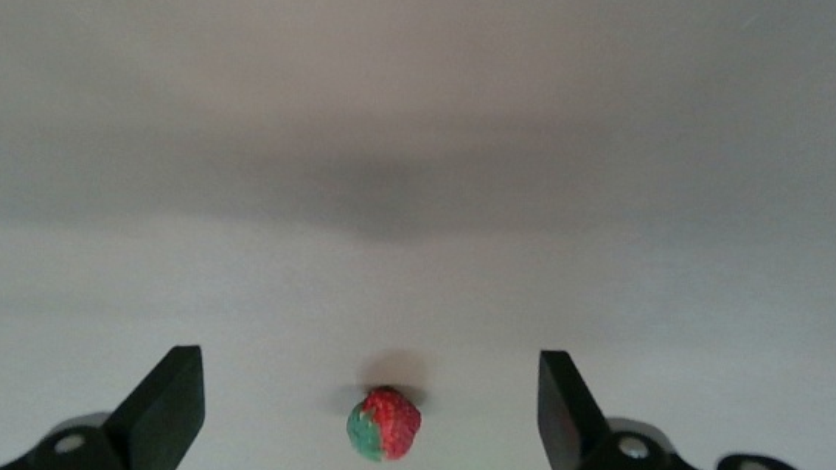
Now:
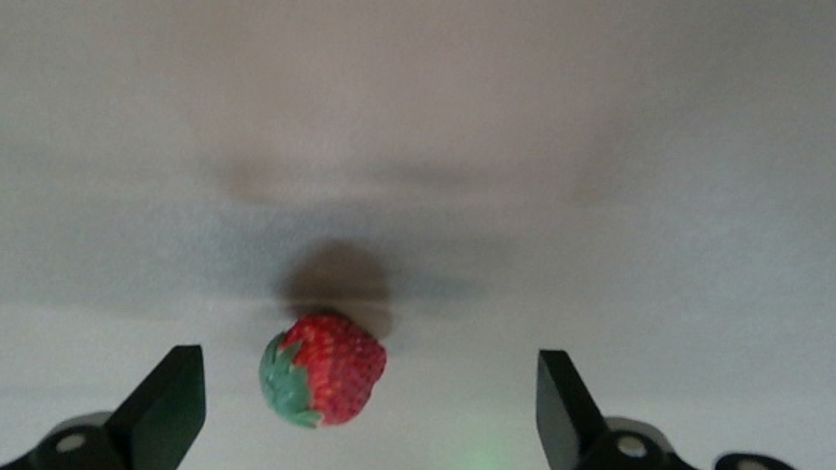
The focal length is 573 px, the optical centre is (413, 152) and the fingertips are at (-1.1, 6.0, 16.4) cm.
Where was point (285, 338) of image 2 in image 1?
[363, 406]
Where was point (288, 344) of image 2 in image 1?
[366, 409]
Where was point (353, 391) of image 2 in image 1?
[404, 438]
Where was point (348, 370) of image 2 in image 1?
[402, 426]
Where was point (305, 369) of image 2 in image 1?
[378, 425]
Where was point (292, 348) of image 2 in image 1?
[369, 411]
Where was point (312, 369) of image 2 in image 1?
[382, 425]
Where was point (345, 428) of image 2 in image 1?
[398, 461]
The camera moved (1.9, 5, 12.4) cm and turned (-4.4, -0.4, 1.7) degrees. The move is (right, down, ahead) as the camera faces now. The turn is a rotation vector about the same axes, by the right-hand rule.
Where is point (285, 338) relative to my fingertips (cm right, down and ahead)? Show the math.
Match in image 1: (363, 406)
Lens distortion: small
Corrected for the turn = (363, 406) rotated by (4.4, 0.4, -1.7) degrees = (375, 356)
Parallax in x = 375 − 285 = 90 px
Pixels from centre = 375 − 413 = -38 px
Depth = (focal length × move right − pixels from centre × move ahead) ÷ parallax = (573 × 1.9 − (-38) × 12.4) ÷ 90 = (1088.7 − (-471.2)) ÷ 90 = 1559.9 ÷ 90 = 17.3 cm
Right of the camera = (x − centre x) × depth ÷ focal length = (285 − 413) × 17.3 ÷ 573 = -3.9 cm
Down from the camera = (y − centre y) × depth ÷ focal length = (338 − 152) × 17.3 ÷ 573 = 5.6 cm
From the fingertips = (right, down, depth) − fingertips = (-3.9, 5.6, 17.3) − (-1.1, 6.0, 16.4) = (-2.8, -0.4, 0.9) cm
Between the fingers? maybe
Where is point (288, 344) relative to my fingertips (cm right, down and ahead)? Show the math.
Match in image 1: (366, 409)
Lens distortion: small
Corrected for the turn = (366, 409) rotated by (4.4, 0.4, -1.7) degrees = (378, 359)
Parallax in x = 378 − 288 = 90 px
Pixels from centre = 378 − 413 = -35 px
Depth = (focal length × move right − pixels from centre × move ahead) ÷ parallax = (573 × 1.9 − (-35) × 12.4) ÷ 90 = (1088.7 − (-434)) ÷ 90 = 1522.7 ÷ 90 = 16.9 cm
Right of the camera = (x − centre x) × depth ÷ focal length = (288 − 413) × 16.9 ÷ 573 = -3.7 cm
Down from the camera = (y − centre y) × depth ÷ focal length = (344 − 152) × 16.9 ÷ 573 = 5.7 cm
From the fingertips = (right, down, depth) − fingertips = (-3.7, 5.7, 16.9) − (-1.1, 6.0, 16.4) = (-2.6, -0.3, 0.5) cm
Between the fingers? maybe
